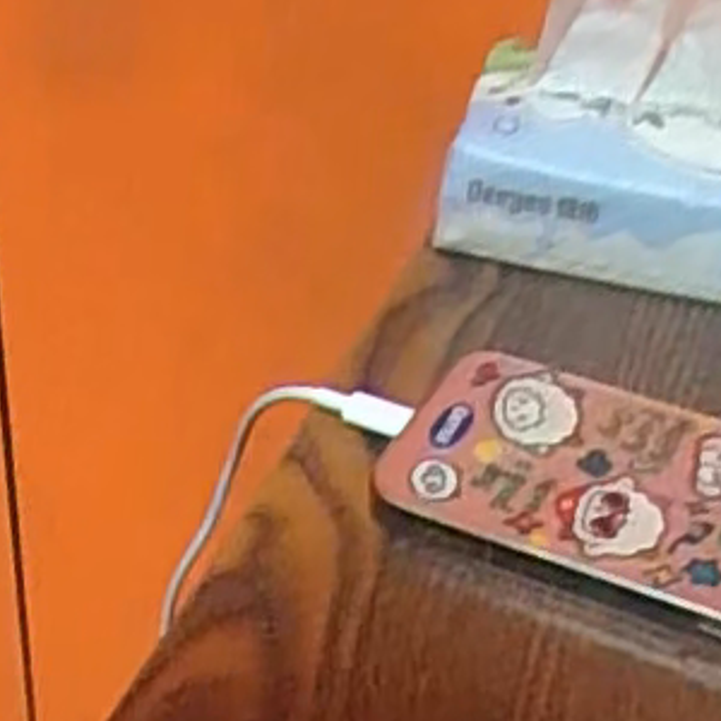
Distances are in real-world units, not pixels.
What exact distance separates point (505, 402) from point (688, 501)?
5.0 cm

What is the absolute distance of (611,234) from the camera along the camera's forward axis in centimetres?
40.4

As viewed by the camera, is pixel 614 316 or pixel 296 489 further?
pixel 614 316

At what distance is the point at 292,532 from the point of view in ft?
1.064

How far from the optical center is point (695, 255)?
1.321ft

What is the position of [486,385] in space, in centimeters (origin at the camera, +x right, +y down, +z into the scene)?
(3.1, 0.6, 35.7)

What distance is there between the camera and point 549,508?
0.323 meters

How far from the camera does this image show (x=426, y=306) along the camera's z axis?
1.308ft

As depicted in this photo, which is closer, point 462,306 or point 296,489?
point 296,489

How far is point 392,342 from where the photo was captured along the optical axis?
38.5 centimetres

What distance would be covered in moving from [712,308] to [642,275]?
2.2 centimetres

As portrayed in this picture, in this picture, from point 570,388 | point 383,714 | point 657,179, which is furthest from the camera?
point 657,179

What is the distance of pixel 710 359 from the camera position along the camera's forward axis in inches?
15.56

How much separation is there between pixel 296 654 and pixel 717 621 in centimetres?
9.0

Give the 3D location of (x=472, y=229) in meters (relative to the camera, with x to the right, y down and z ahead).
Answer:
(0.032, -0.037, 0.409)

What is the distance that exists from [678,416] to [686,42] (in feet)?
0.400

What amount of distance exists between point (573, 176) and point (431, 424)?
95mm

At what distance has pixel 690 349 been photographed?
0.398m

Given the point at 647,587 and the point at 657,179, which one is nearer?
the point at 647,587

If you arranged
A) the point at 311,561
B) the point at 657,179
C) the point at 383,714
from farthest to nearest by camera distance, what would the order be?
1. the point at 657,179
2. the point at 311,561
3. the point at 383,714

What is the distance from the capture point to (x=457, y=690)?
293mm

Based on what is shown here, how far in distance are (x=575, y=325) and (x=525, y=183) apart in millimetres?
42

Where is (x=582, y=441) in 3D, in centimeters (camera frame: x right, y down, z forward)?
(5.3, 1.9, 34.1)
